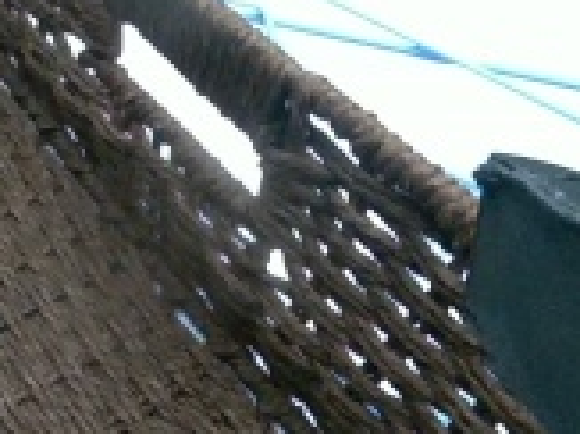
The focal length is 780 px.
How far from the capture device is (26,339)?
25.1cm

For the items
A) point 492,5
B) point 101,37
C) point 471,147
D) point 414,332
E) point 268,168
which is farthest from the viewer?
point 492,5

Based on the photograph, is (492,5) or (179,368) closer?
(179,368)

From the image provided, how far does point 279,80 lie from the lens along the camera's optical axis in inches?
7.88

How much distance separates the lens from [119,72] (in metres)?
0.265

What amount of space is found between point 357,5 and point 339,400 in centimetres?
27.0

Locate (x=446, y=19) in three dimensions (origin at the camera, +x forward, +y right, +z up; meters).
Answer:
(0.439, 0.081, 0.105)

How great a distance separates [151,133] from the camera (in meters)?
0.253

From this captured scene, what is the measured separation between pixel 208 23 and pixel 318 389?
109 mm

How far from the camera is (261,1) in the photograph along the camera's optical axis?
1.371 feet

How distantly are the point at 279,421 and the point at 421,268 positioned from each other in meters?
0.092

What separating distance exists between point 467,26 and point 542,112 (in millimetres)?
69

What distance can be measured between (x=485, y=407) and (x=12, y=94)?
9.59 inches

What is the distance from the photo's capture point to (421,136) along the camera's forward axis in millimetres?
369

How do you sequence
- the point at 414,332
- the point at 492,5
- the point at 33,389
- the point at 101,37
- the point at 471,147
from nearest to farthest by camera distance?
the point at 414,332 → the point at 33,389 → the point at 101,37 → the point at 471,147 → the point at 492,5

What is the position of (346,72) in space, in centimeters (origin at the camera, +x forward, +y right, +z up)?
(39.1, 2.6, 7.0)

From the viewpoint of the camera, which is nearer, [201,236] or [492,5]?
[201,236]

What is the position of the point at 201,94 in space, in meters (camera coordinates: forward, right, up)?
(0.227, -0.027, 0.035)

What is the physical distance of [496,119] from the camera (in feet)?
1.274

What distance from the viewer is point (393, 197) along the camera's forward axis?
18.7cm

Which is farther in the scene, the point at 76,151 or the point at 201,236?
the point at 76,151

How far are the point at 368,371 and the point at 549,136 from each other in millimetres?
218

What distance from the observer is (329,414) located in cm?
23.1
